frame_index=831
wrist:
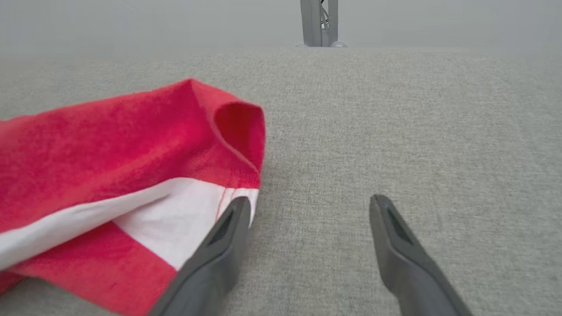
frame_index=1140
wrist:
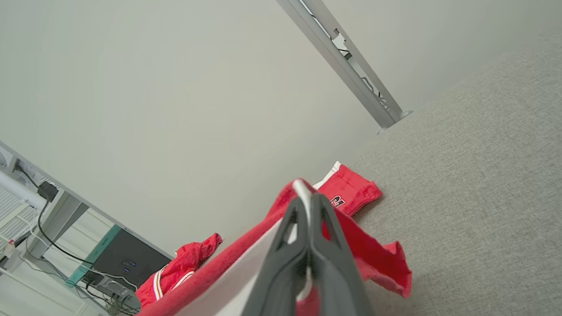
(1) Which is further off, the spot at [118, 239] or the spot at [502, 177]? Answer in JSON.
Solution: {"result": "spot at [118, 239]"}
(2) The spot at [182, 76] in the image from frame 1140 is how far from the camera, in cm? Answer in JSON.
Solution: {"result_cm": 80}
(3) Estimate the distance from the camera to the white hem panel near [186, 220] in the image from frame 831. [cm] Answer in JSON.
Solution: {"result_cm": 13}
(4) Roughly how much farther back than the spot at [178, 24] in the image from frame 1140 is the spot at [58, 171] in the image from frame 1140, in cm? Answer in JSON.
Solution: {"result_cm": 33}
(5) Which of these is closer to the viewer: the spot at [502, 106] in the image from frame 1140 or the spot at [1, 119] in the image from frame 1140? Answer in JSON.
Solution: {"result": "spot at [502, 106] in the image from frame 1140"}
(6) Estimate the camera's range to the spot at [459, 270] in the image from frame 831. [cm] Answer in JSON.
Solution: {"result_cm": 12}
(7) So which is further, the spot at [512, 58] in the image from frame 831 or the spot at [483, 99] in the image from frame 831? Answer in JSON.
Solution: {"result": "spot at [512, 58] in the image from frame 831"}
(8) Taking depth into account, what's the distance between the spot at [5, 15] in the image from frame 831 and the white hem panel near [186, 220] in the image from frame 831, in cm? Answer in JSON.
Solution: {"result_cm": 85}
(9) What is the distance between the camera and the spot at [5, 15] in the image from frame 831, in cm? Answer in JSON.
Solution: {"result_cm": 68}
